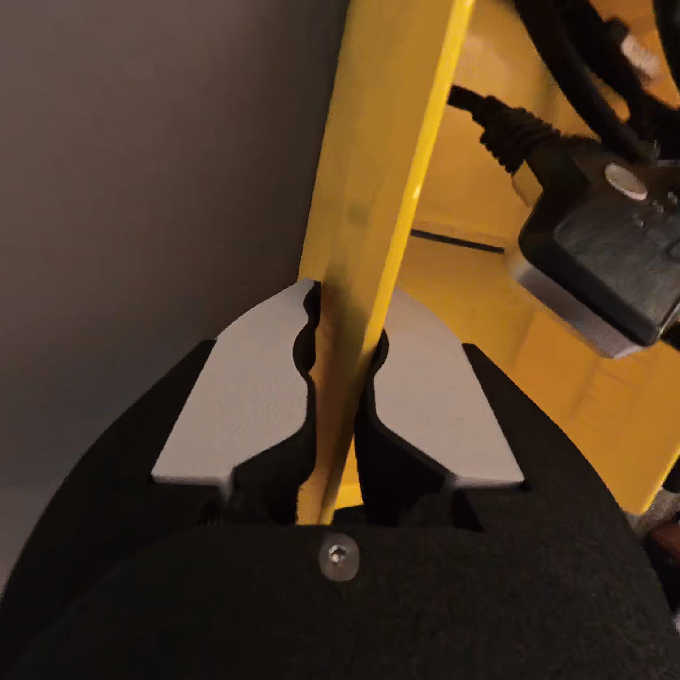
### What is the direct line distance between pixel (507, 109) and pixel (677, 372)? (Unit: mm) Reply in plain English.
A string stretched from pixel (507, 109) to pixel (677, 372) would measure 170 millimetres.

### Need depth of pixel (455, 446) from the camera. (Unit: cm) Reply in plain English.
The depth of pixel (455, 446) is 7.1 centimetres.

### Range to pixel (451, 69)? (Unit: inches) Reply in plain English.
In this image, the depth of pixel (451, 69) is roughly 2.9 inches.

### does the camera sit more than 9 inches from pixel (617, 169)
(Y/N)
N.

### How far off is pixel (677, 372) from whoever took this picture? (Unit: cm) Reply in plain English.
Relative to the camera, pixel (677, 372) sits at a depth of 19.2 centimetres.

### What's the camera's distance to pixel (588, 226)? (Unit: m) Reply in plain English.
Pixel (588, 226) has a depth from the camera of 0.088 metres.

